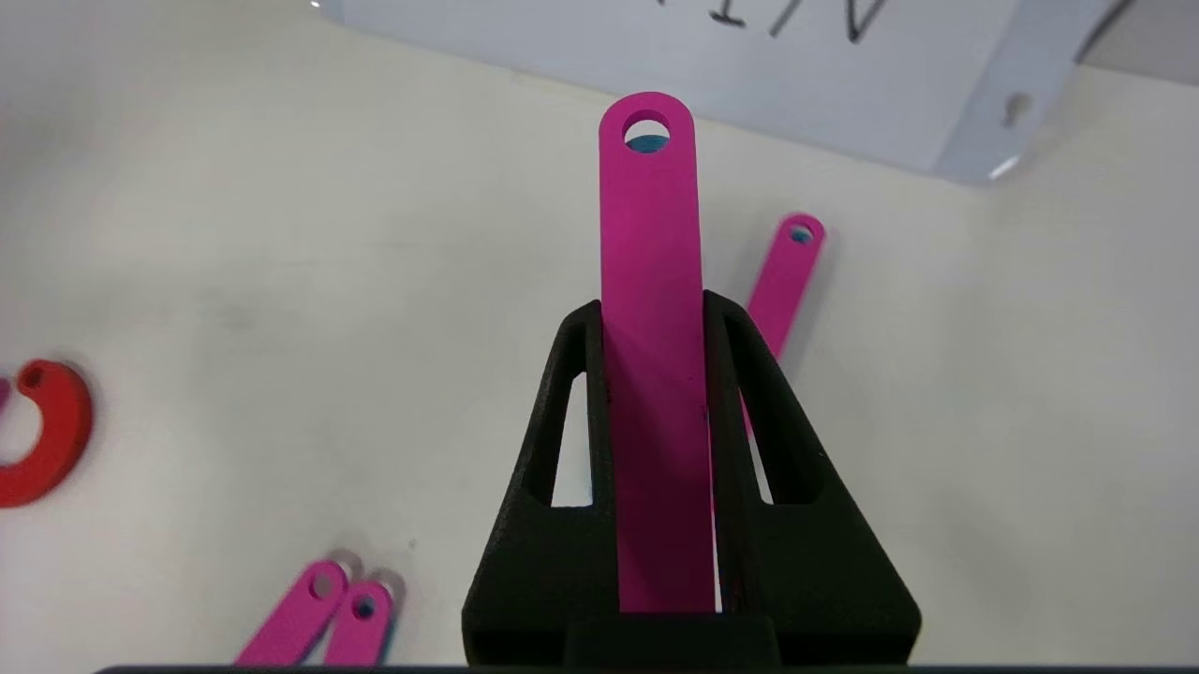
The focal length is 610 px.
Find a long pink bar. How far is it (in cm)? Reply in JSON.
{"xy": [789, 265], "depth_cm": 24.8}
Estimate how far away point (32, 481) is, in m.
0.26
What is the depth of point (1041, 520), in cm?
22.6
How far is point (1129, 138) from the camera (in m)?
0.26
